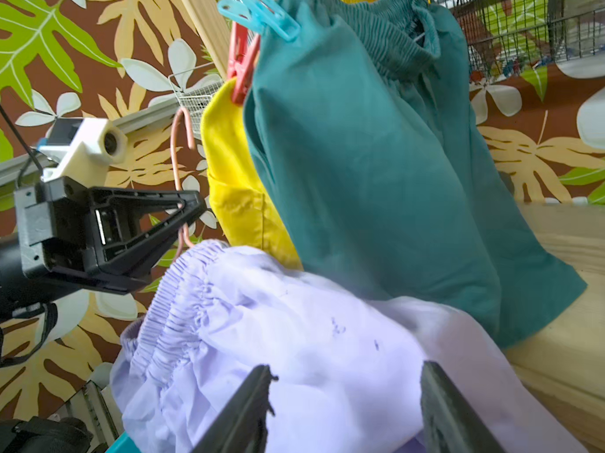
Q: What does the arm have to do, in the gripper's frame, to bring its fingertips to the light blue clothespin located at (255,10)? Measure in metres. Number only. Use signs: + is right and up and forward.
A: -0.052, +0.108, +0.137
Q: how much left or right till im lined up with the red clothespin located at (241,51)
Measure in metres. Number only. Positive means right.
A: -0.077
Q: fingertips to the red clothespin located at (241,51), forward component along the approach axis only? Measure in metres. Number only.
A: 0.178
